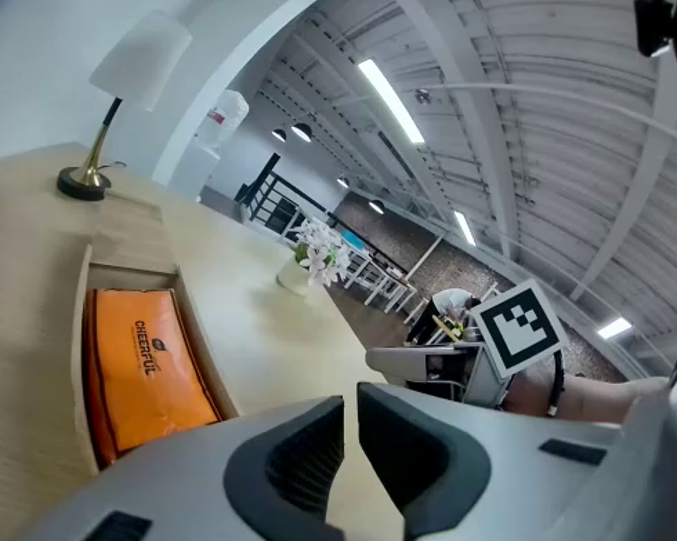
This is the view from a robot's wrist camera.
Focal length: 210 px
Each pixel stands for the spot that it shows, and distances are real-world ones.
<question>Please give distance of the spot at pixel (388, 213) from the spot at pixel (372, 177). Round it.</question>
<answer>Approximately 1.1 meters</answer>
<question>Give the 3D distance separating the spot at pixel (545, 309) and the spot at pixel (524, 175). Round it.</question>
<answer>Approximately 3.2 meters</answer>
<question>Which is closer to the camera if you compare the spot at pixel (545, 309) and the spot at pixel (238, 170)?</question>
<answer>The spot at pixel (545, 309)</answer>
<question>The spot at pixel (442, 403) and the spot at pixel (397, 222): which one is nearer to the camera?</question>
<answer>The spot at pixel (442, 403)</answer>
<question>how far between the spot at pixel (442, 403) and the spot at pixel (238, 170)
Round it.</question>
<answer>Approximately 6.0 meters</answer>
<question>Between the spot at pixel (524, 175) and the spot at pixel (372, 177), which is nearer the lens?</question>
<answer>The spot at pixel (524, 175)</answer>
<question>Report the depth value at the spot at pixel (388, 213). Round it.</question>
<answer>Approximately 5.3 meters</answer>
